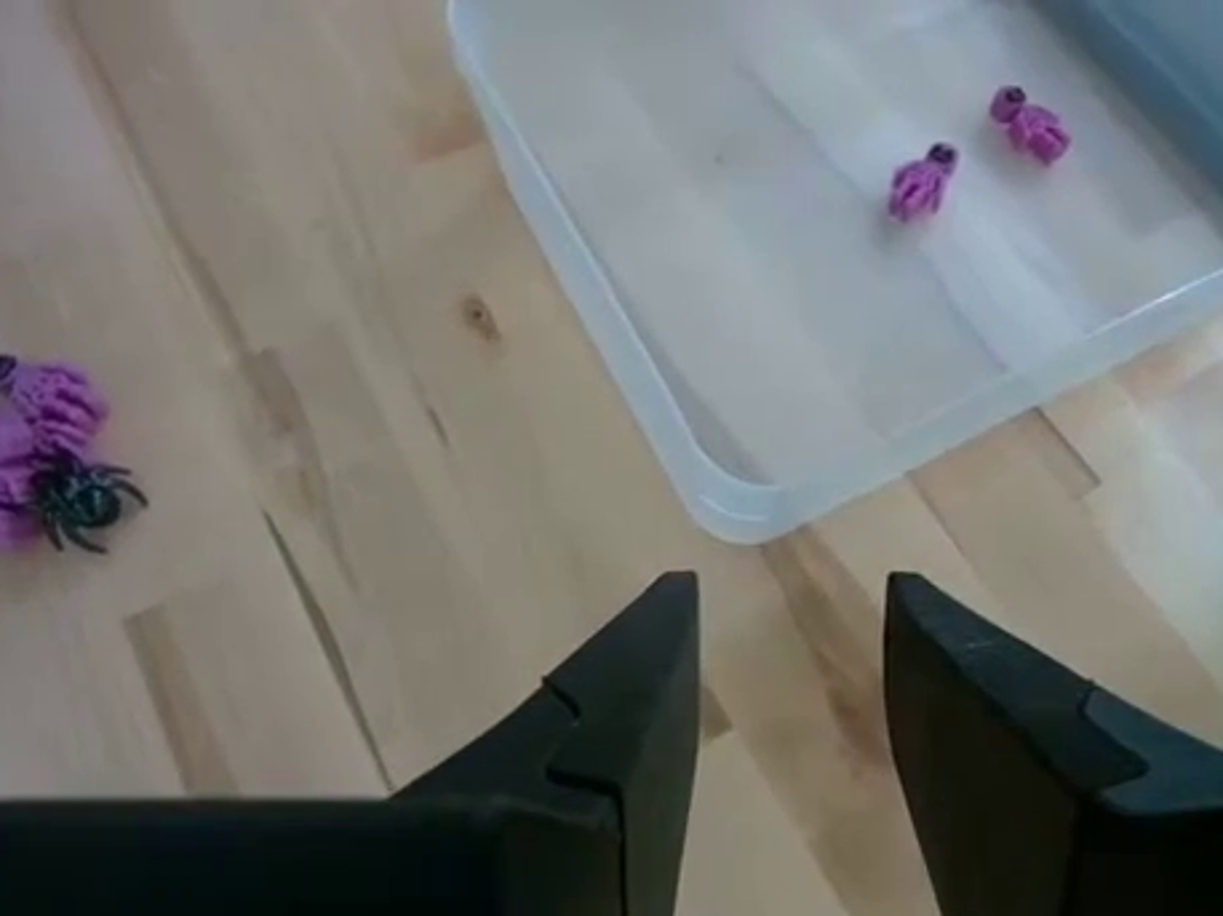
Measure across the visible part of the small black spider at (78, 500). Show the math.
Real span: about 2.5 cm
Opposite edges: (49, 536), (108, 464)
Span in the image = sqrt((108 - 49)^2 + (536 - 464)^2) = 93 px
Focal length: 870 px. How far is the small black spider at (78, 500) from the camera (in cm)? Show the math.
Distance = focal length * real span / span in the image = 870 * 2.5 / 93 = 23.4 cm
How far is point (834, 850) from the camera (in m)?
0.23
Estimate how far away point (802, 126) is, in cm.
32.9
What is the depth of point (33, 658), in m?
0.23
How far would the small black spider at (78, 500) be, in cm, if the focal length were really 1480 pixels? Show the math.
Distance = focal length * real span / span in the image = 1480 * 2.5 / 93 = 39.8 cm
